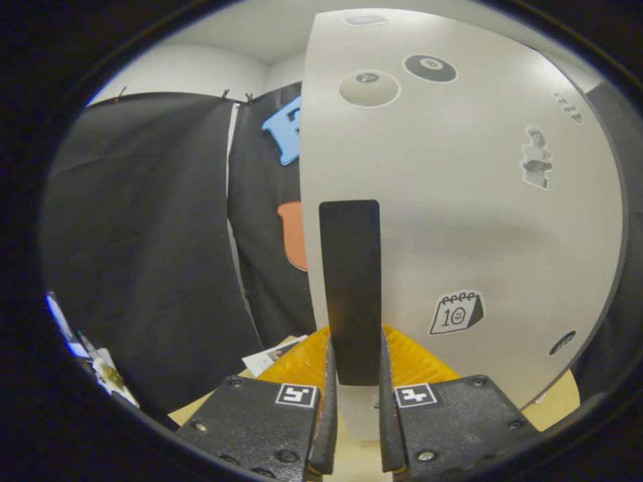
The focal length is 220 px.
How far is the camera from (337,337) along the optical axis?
0.417 feet

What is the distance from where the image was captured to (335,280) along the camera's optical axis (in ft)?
0.406

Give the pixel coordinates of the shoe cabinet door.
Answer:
(455, 201)

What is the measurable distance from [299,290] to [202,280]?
451 mm

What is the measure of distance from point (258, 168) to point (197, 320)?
0.840 meters

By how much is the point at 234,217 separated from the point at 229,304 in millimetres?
464

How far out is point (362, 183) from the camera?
0.141 meters

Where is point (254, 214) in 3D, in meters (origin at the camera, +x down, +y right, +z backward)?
(-0.129, -0.290, -0.896)

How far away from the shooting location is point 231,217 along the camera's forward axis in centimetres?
95.0

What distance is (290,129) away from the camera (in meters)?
0.851

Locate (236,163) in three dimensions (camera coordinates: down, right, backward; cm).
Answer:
(-43.6, -43.7, -94.6)

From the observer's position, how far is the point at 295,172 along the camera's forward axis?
2.744ft

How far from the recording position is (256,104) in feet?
3.055

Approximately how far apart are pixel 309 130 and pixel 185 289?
93.5 cm

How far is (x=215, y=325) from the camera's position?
0.853 m
